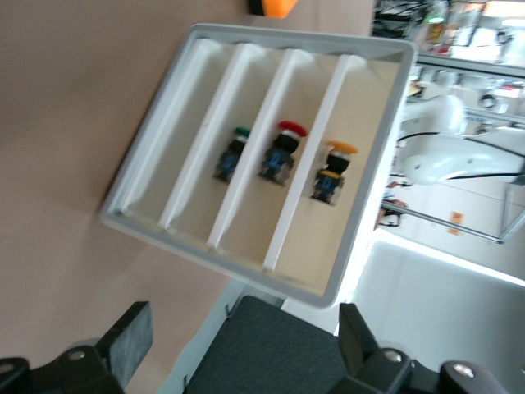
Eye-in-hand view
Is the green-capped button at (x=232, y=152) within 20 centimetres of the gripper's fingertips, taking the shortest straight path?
No

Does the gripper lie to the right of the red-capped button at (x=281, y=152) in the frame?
No

